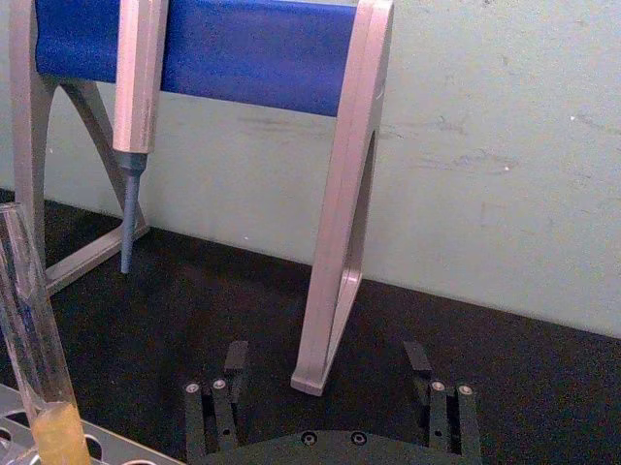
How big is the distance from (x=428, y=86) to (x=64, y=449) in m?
0.36

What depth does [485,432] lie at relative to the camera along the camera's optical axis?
0.29 meters

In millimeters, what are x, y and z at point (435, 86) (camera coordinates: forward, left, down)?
(341, -114, -131)

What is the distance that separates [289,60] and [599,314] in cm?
39.0

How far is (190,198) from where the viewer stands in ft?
1.56

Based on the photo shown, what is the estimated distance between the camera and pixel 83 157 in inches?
19.75

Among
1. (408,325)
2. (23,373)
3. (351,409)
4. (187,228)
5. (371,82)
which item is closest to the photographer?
(23,373)

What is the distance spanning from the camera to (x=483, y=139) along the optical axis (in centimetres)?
34.9

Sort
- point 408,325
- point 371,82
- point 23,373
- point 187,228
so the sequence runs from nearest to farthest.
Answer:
point 23,373, point 371,82, point 408,325, point 187,228

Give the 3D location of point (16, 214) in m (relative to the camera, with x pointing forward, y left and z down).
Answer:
(0.143, 0.111, -0.007)

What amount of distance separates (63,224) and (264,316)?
316 mm

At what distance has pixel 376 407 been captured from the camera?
0.30 meters

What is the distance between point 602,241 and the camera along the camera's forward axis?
0.36 meters

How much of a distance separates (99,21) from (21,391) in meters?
0.26

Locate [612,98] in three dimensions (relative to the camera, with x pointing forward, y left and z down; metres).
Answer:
(0.308, -0.247, -0.110)

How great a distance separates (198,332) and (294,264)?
5.71 inches

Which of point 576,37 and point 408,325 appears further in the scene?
point 408,325

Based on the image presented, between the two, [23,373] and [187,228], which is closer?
[23,373]

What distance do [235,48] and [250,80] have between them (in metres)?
0.02

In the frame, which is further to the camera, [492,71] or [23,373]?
[492,71]

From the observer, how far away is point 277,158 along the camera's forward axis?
0.42m

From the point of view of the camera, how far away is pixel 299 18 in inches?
9.59

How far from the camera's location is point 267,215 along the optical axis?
1.490 ft
